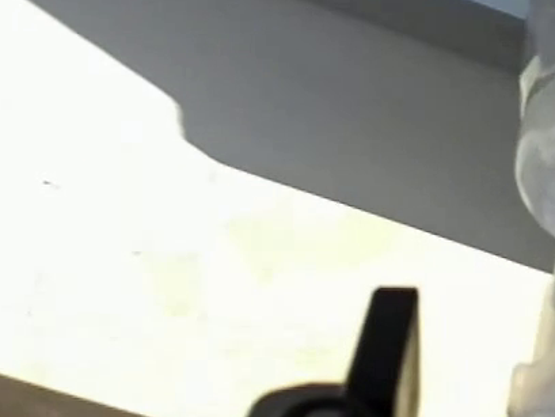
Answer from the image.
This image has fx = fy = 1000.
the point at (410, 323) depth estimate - 0.142m
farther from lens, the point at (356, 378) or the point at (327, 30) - The point at (327, 30)
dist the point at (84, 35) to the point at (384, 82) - 0.175m
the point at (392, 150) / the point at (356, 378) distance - 0.482m
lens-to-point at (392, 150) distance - 0.604m
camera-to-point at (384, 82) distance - 0.566m
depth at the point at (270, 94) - 0.600m
